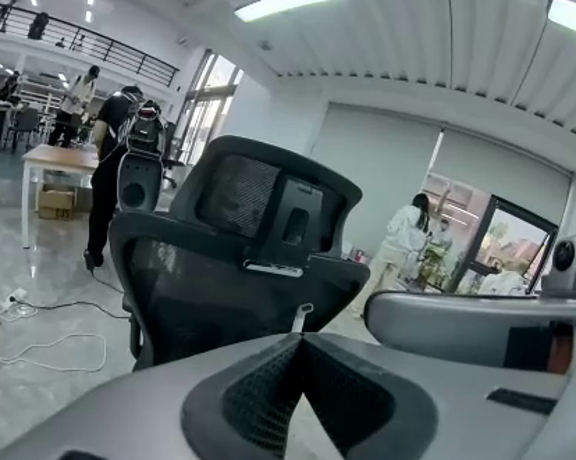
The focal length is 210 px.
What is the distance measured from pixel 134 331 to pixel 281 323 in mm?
540

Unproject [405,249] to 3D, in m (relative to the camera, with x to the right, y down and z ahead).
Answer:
(1.203, 0.200, 1.965)

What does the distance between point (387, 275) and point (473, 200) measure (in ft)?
4.63

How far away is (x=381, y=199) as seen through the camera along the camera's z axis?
2.54 meters

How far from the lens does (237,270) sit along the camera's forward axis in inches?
14.16

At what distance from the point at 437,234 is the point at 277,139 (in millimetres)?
2724

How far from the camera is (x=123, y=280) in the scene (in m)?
0.33

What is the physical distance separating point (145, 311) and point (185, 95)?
7202 mm

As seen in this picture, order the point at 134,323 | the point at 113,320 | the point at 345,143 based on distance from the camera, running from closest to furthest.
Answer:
the point at 134,323, the point at 113,320, the point at 345,143

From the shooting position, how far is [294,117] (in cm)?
312.0

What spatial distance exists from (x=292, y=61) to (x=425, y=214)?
281.6 centimetres

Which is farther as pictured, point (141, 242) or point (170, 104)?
point (170, 104)

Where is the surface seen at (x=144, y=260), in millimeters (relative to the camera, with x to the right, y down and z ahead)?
(-243, 51, 316)

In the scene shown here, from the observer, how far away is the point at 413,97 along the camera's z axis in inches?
81.57

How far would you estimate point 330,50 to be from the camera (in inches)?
83.19

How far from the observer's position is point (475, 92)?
1598mm

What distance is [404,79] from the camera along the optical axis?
2.10m

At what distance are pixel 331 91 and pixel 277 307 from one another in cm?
324.4

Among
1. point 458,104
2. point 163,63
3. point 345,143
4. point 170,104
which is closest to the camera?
point 458,104

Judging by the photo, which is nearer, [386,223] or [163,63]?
[386,223]

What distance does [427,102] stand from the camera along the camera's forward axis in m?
1.98

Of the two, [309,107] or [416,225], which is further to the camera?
[309,107]

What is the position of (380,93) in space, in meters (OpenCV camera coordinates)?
(1.185, -1.786, 2.306)
